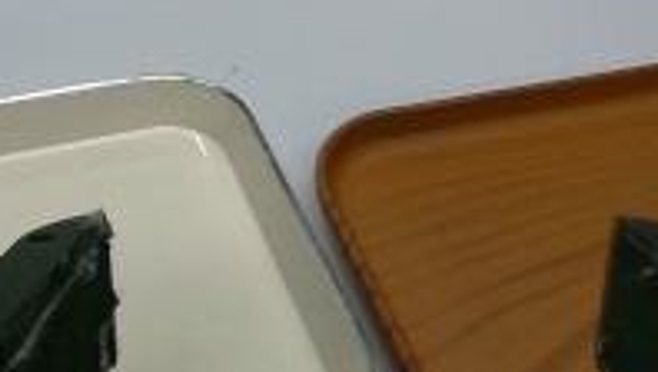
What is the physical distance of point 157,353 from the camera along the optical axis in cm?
19.8

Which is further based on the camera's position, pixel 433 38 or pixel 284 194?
pixel 433 38

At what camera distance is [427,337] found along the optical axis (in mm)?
208

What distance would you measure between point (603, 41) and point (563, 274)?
145mm

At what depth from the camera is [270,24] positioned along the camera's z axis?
0.32 meters

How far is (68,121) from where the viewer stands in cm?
25.0

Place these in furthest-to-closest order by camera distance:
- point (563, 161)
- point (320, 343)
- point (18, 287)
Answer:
1. point (563, 161)
2. point (320, 343)
3. point (18, 287)

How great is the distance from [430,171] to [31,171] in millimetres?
138

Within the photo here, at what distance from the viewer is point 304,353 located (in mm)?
203

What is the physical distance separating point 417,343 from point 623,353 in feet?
0.38

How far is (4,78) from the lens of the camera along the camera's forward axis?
0.27 meters

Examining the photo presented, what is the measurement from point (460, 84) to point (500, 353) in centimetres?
12.7

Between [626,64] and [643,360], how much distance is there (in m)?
0.26

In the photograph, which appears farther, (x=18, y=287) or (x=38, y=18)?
(x=38, y=18)

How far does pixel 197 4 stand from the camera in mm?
320

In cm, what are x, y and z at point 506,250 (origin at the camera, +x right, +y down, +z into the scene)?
(5.7, 2.1, 23.4)

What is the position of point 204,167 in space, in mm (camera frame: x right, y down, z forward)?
(-44, -6, 250)

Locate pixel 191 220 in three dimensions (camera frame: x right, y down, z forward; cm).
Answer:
(-4.5, 1.1, 23.3)

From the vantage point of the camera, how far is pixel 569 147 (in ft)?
0.90

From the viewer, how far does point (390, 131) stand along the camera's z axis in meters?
0.26

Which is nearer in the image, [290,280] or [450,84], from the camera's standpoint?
[290,280]

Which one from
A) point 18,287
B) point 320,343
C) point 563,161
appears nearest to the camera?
point 18,287

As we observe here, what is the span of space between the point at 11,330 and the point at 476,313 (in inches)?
6.52
